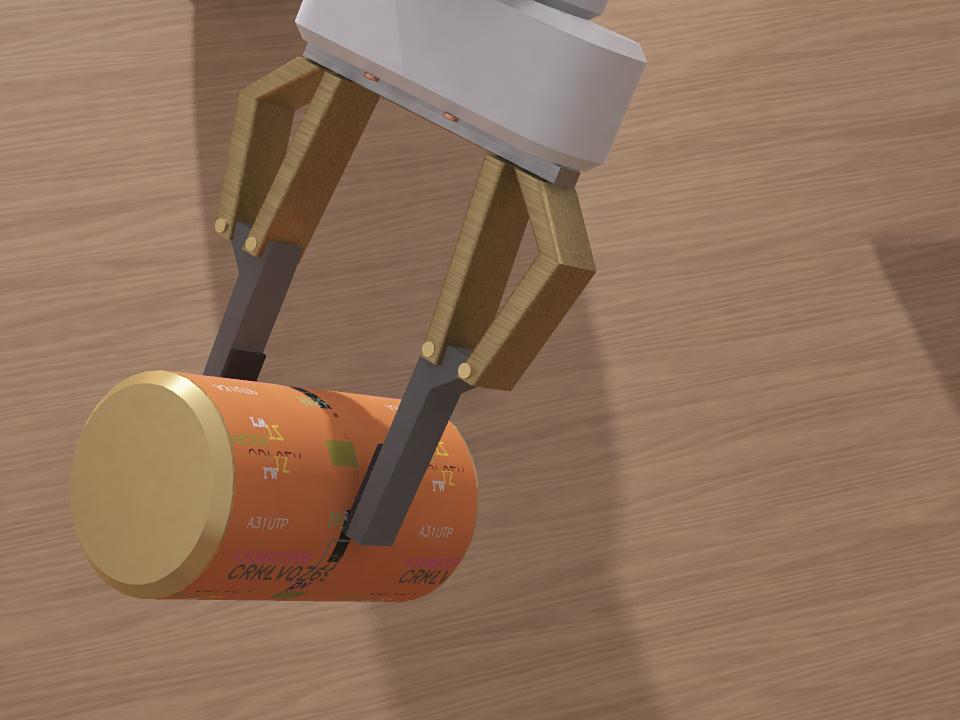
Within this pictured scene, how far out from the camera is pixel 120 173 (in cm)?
106.3

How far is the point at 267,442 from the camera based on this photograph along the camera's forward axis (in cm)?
67.0

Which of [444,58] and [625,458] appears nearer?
[444,58]

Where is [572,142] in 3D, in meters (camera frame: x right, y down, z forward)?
(0.026, -0.061, 0.654)

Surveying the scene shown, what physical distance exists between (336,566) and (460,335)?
0.082 metres

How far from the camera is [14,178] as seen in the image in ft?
3.440

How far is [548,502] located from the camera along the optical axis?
41.58 inches

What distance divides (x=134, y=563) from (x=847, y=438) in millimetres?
520

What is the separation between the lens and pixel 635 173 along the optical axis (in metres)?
1.137

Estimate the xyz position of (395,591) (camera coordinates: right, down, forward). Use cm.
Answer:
(-2.7, 7.3, 73.8)

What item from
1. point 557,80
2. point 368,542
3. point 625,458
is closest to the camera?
point 557,80

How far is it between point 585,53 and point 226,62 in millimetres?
481

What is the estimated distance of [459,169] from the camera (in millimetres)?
1112

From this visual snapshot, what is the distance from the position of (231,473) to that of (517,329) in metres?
0.090

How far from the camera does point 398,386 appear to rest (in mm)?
1059

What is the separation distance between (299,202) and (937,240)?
1.741 feet

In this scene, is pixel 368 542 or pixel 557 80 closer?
pixel 557 80

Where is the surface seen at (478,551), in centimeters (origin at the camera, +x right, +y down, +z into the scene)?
(-0.1, 8.5, 103.8)

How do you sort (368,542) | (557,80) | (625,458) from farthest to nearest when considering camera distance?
(625,458)
(368,542)
(557,80)

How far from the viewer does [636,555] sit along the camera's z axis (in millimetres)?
1057

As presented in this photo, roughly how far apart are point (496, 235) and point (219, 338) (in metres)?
0.107

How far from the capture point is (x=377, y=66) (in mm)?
689
